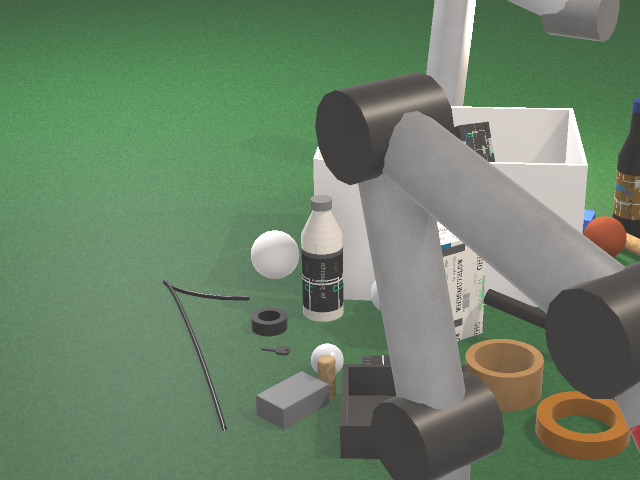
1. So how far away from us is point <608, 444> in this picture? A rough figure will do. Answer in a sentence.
Relative to the camera, point <608, 444> sits at a depth of 131 cm.
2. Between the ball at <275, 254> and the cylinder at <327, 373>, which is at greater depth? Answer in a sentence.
Comparing the cylinder at <327, 373> and the ball at <275, 254>, the more distant object is the ball.
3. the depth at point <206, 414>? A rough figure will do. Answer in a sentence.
The depth of point <206, 414> is 142 cm.
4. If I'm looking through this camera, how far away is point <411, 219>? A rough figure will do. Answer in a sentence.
In this image, the depth of point <411, 219> is roughly 103 cm.
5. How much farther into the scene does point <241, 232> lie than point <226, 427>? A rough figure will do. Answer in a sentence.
With point <226, 427> set to zero depth, point <241, 232> sits at 55 cm.
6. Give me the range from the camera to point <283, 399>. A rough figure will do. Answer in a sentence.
The range from the camera to point <283, 399> is 139 cm.
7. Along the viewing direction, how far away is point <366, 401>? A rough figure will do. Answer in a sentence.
Point <366, 401> lies at roughly 144 cm from the camera.
